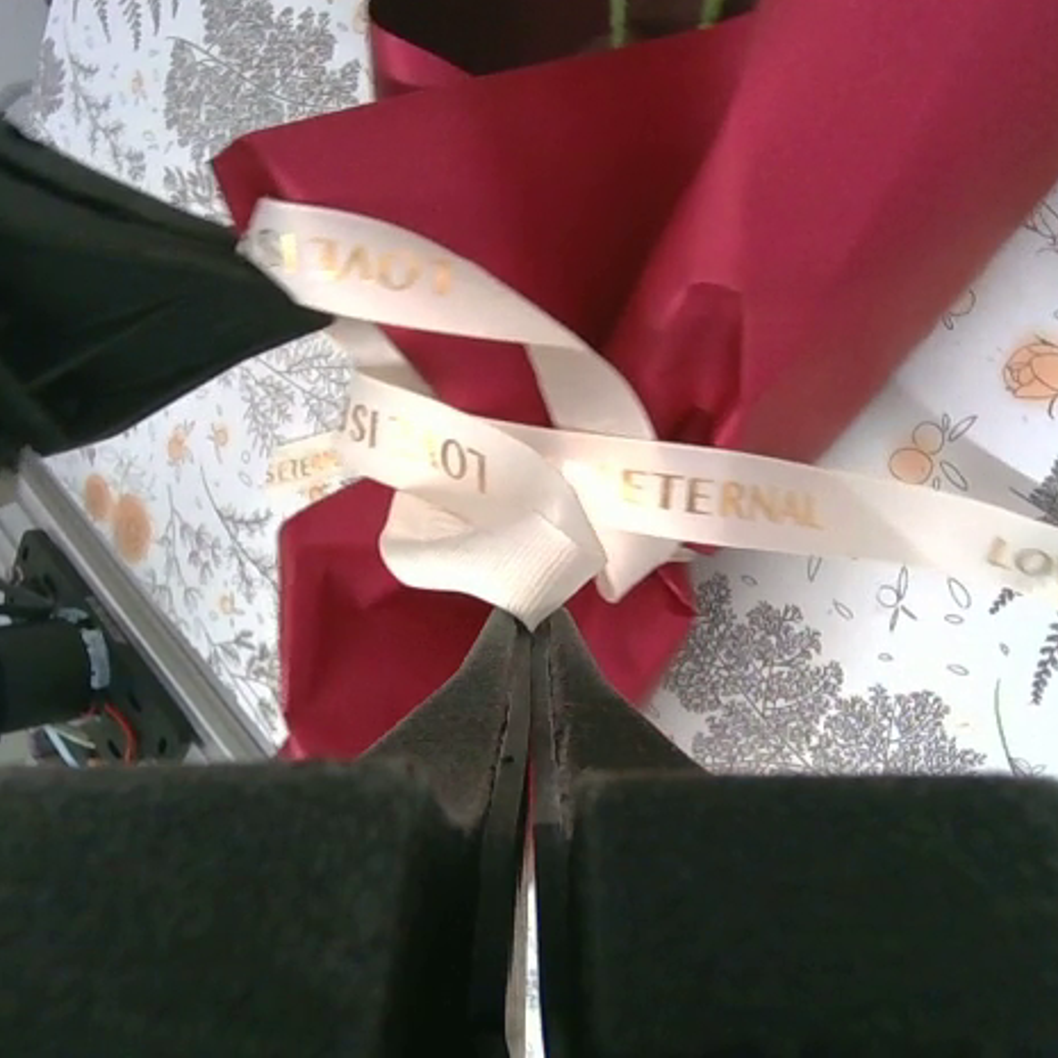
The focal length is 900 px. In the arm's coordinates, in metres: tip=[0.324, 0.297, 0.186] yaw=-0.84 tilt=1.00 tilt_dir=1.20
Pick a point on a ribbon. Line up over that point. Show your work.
Ribbon: pixel (724, 506)
Spot straight below the gripper: (845, 560)
Gap right in the picture ~ -0.009 m
Gap up in the picture ~ 0.018 m
Picture right, in the arm's axes = (cos(yaw), sin(yaw)) = (cos(-0.84), sin(-0.84)) = (0.667, -0.745)
Picture up, in the arm's axes = (-sin(yaw), cos(yaw)) = (0.745, 0.667)
Move = gap right * picture right + gap up * picture up = -0.009 * (0.667, -0.745) + 0.018 * (0.745, 0.667) = (0.007, 0.019) m
Target = tip + move = (0.324, 0.297) + (0.007, 0.019) = (0.331, 0.316) m
Length of the move = sqrt(0.007**2 + 0.019**2) = 0.02025 m
Lined up before moving (within 0.02 m)? 0.02025 >= 0.02, so no
